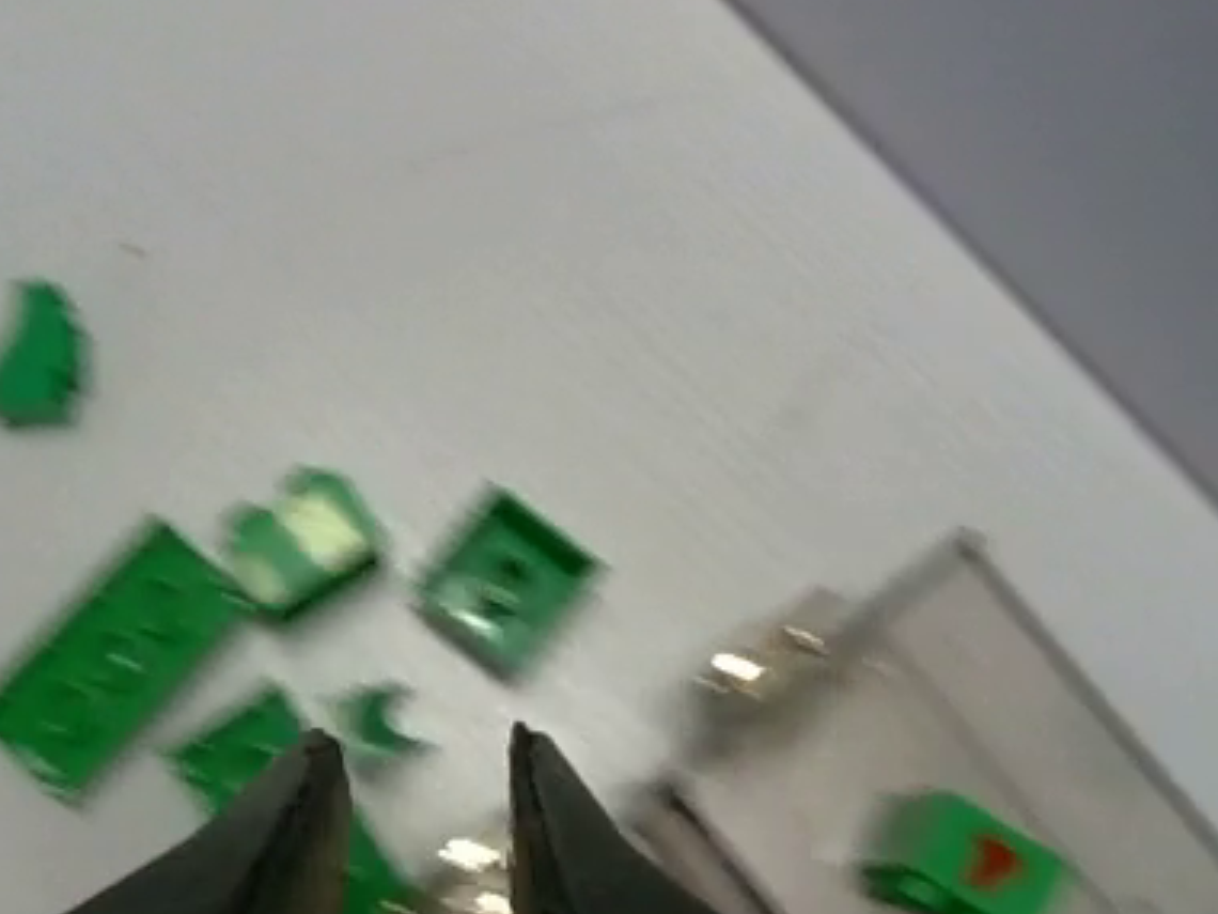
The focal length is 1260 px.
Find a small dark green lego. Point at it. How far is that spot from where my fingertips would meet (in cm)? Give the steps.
Where the fingertips would meet: pixel (425, 761), depth ≈ 14.9 cm
Small dark green lego: pixel (511, 572), depth ≈ 29.8 cm
Ahead = object depth − fingertip depth = 29.8 − 14.9 = 14.9 cm
Right of the fingertips ≈ 1.4 cm
Down from the fingertips ≈ -2.8 cm
Distance = √(ahead² + right² + down²) = √(14.9² + 1.4² + (-2.8)²) = 15.2 cm
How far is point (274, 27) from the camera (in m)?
0.332
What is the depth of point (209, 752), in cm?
29.5
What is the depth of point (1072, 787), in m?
0.300
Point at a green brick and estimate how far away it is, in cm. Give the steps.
Position in the image: (161, 610)
Edge pixels: (20, 758), (209, 561)
Apparent size = √((209 − 20)² + (758 − 561)²) = 273 px
Physical size ≈ 6.3 cm
Distance from the camera = focal length × physical size ÷ apparent size = 1260 × 6.3 ÷ 273 = 29.1 cm
